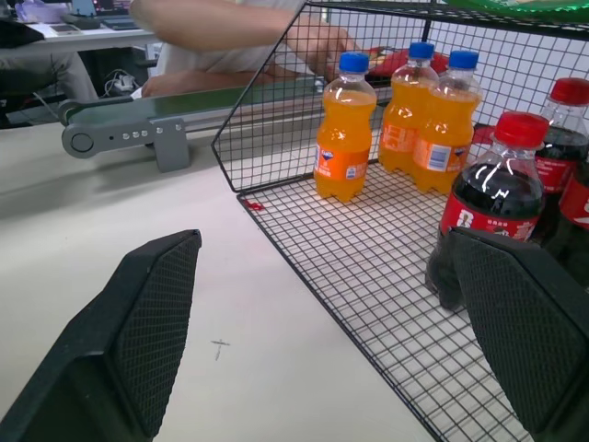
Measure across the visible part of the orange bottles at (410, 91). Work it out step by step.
Actual size ≈ 16.5 cm
Edges: (387, 170), (426, 43)
Size in pixels = √((426 − 387)² + (170 − 43)²) = 133 px
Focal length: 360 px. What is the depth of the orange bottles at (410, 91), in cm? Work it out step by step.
Depth = focal length × actual size / size in pixels = 360 × 16.5 / 133 = 44.7 cm
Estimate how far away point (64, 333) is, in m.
0.06
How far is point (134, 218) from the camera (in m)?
0.40
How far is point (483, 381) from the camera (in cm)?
24.5
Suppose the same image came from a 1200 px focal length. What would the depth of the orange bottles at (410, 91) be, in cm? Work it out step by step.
Depth = focal length × actual size / size in pixels = 1200 × 16.5 / 133 = 148.9 cm
